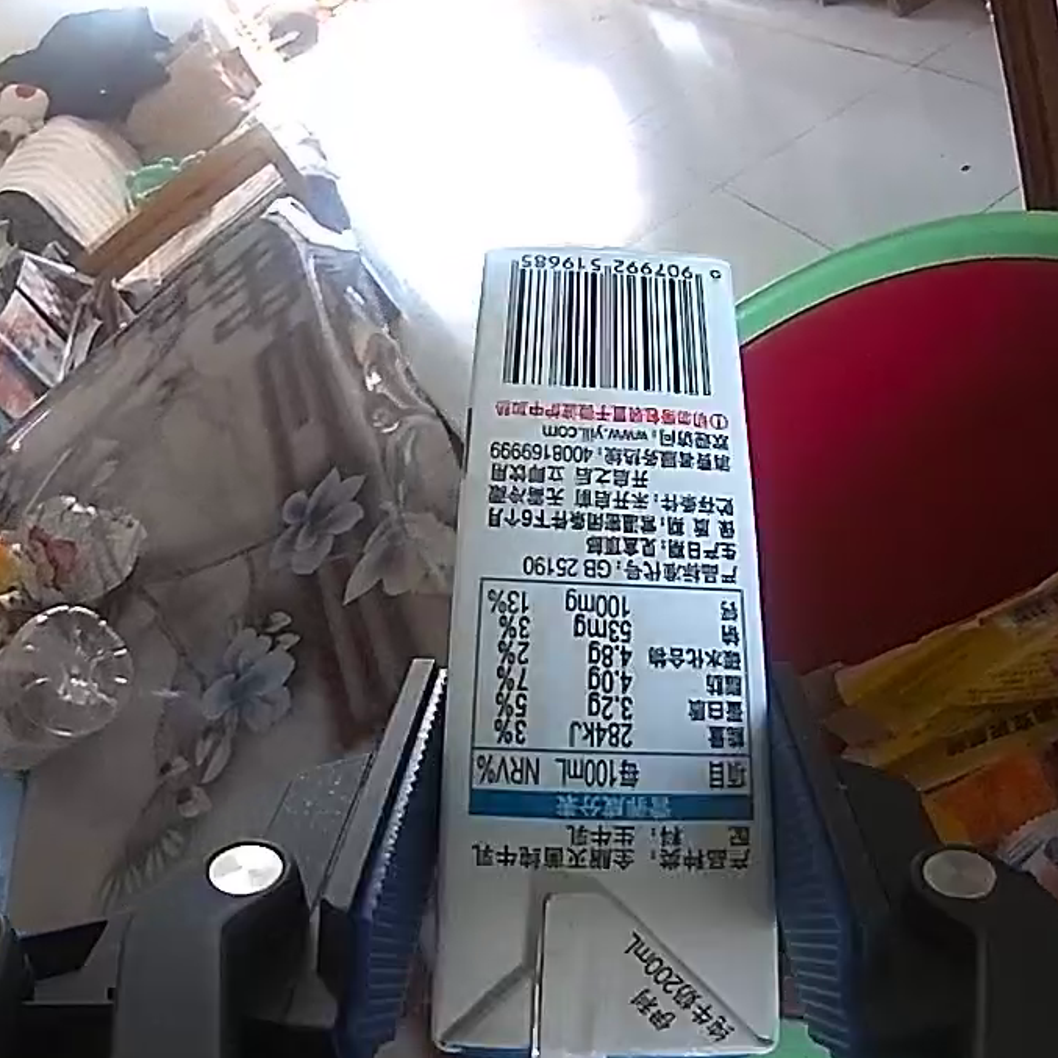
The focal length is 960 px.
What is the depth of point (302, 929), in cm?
7.2
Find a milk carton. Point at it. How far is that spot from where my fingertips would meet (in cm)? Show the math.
Where the fingertips would meet: at (607, 722), depth ≈ 12.9 cm
Milk carton: at (607, 624), depth ≈ 10.9 cm
Ahead = object depth - fingertip depth = 10.9 - 12.9 = -2.0 cm
Right of the fingertips ≈ 0.0 cm
Down from the fingertips ≈ -1.7 cm
Distance = √(ahead² + right² + down²) = √((-2.0)² + 0.0² + (-1.7)²) = 2.6 cm
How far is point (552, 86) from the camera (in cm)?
298.7
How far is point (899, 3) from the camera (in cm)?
224.7
